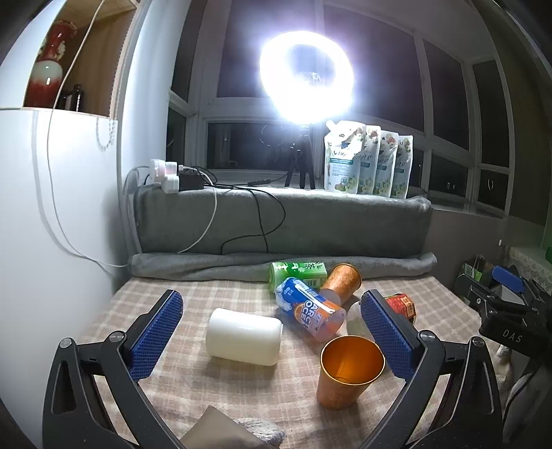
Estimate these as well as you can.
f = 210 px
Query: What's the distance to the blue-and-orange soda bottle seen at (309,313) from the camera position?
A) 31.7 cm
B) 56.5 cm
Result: A) 31.7 cm
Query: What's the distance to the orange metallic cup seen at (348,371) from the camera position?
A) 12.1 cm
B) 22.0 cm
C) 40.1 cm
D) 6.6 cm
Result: B) 22.0 cm
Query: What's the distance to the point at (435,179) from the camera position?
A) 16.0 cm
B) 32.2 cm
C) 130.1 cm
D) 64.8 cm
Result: C) 130.1 cm
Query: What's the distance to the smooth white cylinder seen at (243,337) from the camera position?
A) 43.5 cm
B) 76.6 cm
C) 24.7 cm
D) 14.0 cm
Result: C) 24.7 cm
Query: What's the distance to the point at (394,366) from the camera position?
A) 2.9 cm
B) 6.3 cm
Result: B) 6.3 cm
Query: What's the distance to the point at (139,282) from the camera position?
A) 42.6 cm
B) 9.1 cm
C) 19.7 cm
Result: A) 42.6 cm
